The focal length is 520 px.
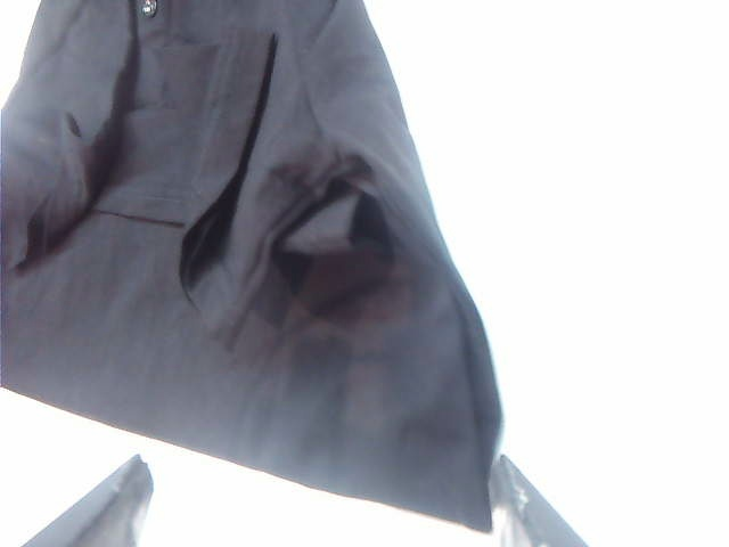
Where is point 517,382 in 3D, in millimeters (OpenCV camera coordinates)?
(56, 42, 197)

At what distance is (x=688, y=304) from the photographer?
16.9 cm

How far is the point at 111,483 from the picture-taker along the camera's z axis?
0.278 feet

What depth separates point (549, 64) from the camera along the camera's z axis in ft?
0.65

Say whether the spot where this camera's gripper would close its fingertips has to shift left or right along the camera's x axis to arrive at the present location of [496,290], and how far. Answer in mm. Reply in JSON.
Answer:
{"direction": "right", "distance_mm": 58}

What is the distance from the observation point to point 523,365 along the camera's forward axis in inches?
7.71

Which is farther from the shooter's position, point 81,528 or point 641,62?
point 641,62

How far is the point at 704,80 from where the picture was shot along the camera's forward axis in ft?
0.56

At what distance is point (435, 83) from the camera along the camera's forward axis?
0.22 metres

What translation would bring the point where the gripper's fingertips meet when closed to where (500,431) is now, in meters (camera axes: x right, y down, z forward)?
(0.058, 0.023, 0.100)

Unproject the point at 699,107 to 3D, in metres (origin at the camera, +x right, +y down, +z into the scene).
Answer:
(0.108, -0.054, 0.171)

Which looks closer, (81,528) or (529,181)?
(81,528)

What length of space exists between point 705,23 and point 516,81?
0.06m

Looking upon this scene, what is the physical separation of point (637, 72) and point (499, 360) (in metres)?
0.11

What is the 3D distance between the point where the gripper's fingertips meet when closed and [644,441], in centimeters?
12.8

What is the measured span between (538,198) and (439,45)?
8.3 cm

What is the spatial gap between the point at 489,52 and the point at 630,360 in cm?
13.1

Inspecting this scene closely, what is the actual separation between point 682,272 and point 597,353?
0.04 metres

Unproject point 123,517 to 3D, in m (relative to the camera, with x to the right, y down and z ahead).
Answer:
(-0.041, 0.041, 0.087)

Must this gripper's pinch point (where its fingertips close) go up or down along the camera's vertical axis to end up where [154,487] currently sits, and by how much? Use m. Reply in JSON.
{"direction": "down", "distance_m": 0.086}

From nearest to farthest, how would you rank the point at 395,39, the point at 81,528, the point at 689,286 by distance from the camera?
1. the point at 81,528
2. the point at 689,286
3. the point at 395,39

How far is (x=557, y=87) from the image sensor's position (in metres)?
0.20

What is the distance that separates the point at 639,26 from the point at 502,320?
11.5 centimetres

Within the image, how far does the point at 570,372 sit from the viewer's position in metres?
0.19

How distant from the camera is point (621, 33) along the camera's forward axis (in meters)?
0.19

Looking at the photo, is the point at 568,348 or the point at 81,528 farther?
the point at 568,348

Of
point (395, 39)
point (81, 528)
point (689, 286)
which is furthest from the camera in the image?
point (395, 39)
